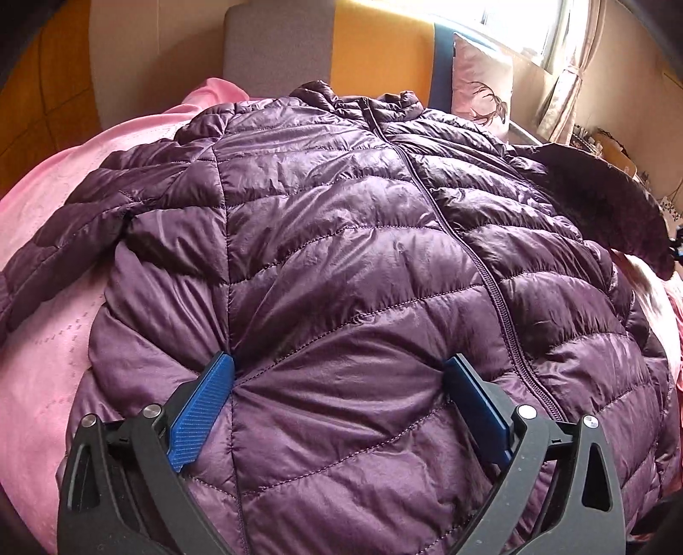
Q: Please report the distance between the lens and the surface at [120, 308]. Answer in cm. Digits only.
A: 9.5
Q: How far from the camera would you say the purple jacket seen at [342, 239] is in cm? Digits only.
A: 12.8
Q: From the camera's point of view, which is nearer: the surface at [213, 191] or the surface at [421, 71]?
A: surface at [213, 191]
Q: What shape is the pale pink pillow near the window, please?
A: Roughly square
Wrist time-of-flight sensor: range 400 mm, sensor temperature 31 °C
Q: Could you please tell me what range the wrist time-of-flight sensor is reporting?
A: The wrist time-of-flight sensor is reporting a range of 400 mm.
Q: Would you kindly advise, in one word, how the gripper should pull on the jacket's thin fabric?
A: Gently
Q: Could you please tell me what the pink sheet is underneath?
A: The purple puffer jacket
